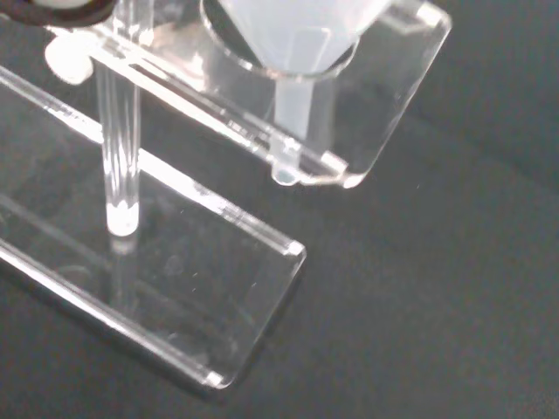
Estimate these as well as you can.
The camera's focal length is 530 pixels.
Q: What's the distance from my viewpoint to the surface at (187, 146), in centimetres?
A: I'd estimate 34.9 centimetres.
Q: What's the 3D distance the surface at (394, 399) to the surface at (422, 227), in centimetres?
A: ~11.8 centimetres
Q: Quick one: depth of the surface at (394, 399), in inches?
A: The depth is 11.8 inches.
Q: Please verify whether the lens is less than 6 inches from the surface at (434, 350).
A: No.
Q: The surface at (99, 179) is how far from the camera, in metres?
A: Somewhere near 0.321 metres.
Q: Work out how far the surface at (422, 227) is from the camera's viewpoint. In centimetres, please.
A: Roughly 36.4 centimetres.
